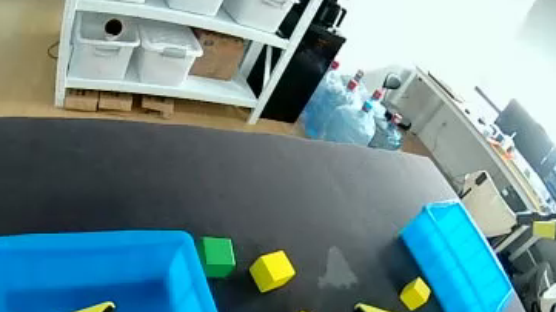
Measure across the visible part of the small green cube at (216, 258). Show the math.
Actual span ≈ 4.0 cm
Edge pixels: (216, 237), (216, 277)
Apparent span = 277 − 237 = 40 px
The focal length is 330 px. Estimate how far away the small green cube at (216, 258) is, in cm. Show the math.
Distance from the camera = focal length × actual span / apparent span = 330 × 4.0 / 40 = 33.0 cm
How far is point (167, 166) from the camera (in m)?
0.393
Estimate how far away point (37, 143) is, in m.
0.333
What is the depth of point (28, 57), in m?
1.522
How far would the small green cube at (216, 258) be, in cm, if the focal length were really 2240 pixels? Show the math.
Distance from the camera = focal length × actual span / apparent span = 2240 × 4.0 / 40 = 224.0 cm
